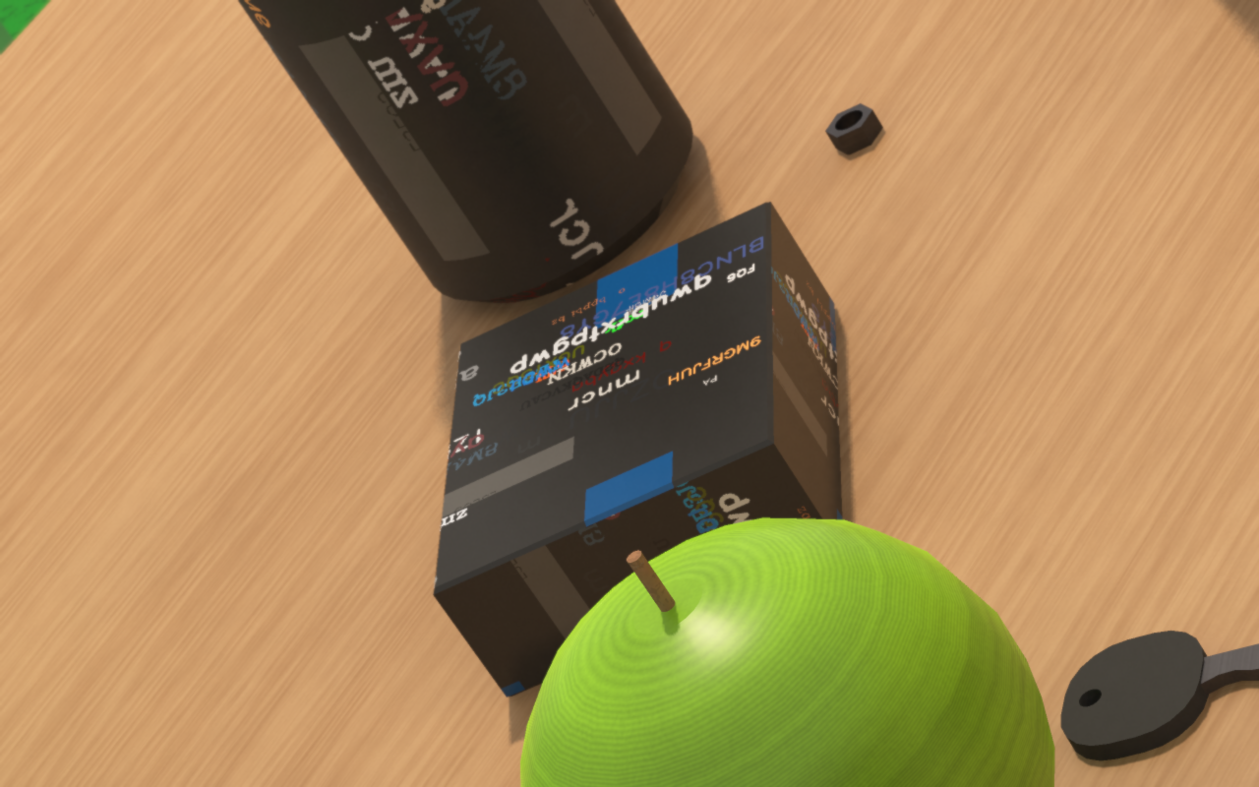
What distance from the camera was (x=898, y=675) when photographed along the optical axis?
1.903 ft

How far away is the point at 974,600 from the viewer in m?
0.60

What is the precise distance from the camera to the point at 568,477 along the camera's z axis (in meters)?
0.74

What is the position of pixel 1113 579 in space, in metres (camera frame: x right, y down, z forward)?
(0.081, 0.031, 0.676)

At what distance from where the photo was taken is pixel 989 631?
23.54 inches

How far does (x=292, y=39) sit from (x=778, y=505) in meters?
0.17

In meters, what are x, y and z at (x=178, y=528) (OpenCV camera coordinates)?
(-0.096, 0.029, 0.863)

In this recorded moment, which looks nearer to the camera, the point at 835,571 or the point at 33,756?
the point at 835,571

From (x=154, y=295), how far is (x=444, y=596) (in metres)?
0.25

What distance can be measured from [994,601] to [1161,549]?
0.03 metres

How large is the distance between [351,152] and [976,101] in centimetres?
13.1

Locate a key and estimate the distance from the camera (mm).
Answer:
(1146, 693), 642 mm

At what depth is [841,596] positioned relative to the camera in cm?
58.7

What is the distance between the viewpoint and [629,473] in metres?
0.73

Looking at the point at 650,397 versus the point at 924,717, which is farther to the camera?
the point at 650,397

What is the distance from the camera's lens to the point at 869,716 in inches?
22.67

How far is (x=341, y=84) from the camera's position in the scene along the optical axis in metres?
0.83

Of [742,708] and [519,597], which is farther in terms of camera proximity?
[519,597]
